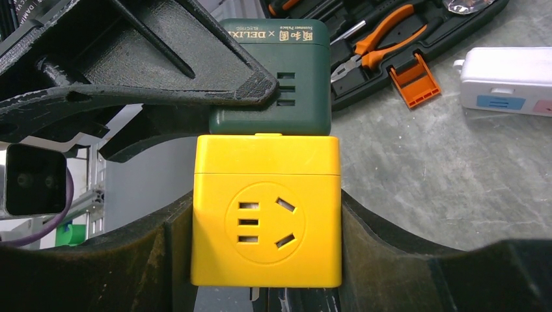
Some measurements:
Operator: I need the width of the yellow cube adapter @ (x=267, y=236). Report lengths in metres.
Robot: about 0.057 m
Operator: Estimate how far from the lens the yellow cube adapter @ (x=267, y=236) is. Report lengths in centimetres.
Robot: about 10.7 cm
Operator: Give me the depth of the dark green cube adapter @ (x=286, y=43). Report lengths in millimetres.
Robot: about 126 mm
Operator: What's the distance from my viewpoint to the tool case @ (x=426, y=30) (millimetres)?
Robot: about 304 mm
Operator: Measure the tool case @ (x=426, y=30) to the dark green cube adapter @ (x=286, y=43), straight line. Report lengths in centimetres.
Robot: about 25.1 cm
